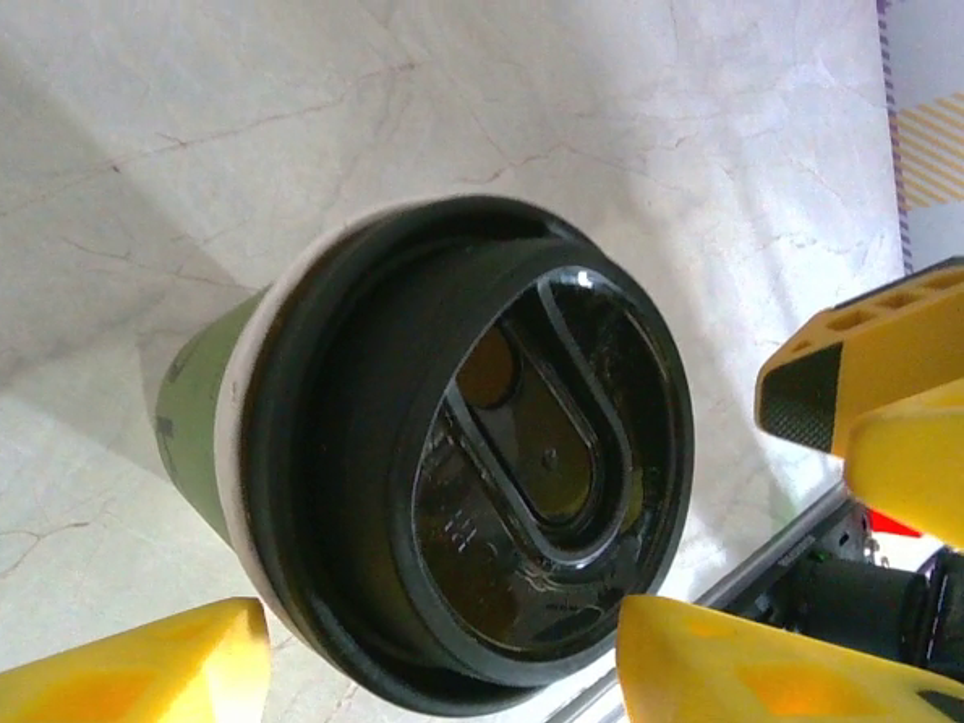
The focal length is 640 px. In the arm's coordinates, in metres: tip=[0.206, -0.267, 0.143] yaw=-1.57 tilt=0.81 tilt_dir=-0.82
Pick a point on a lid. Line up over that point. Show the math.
Lid: at (478, 454)
Spot straight below the gripper: (441, 632)
Gap right in the image ≈ 0.008 m
Gap up in the image ≈ 0.025 m
Image right, in the arm's axes = (cos(yaw), sin(yaw)) = (cos(-1.57), sin(-1.57)) = (0.001, -1.000)
Image up, in the arm's axes = (-sin(yaw), cos(yaw)) = (1.000, 0.001)
Move = gap right · image right + gap up · image up = 0.008 · (0.001, -1.000) + 0.025 · (1.000, 0.001) = (0.025, -0.008) m
New position = tip + move = (0.206, -0.267) + (0.025, -0.008) = (0.231, -0.275) m
Distance to move = √(0.025² + (-0.008)²) = 0.026 m
Lined up before the move (within 0.02 m)? 0.026 ≥ 0.02, so no
